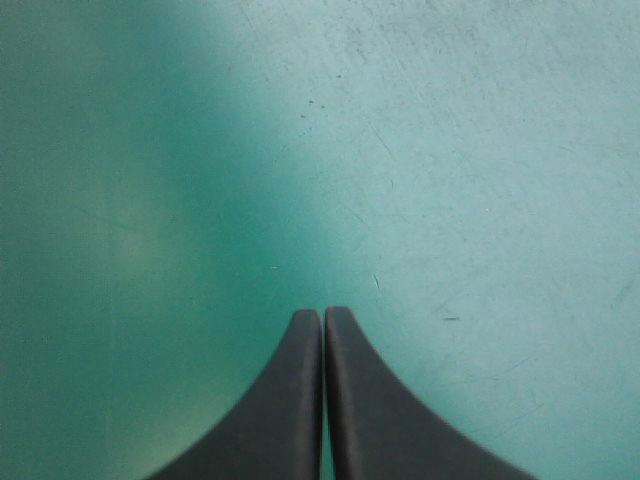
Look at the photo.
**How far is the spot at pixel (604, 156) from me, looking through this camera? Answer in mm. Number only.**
322

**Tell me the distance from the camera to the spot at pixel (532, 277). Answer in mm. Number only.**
304

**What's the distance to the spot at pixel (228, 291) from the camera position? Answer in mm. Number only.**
339

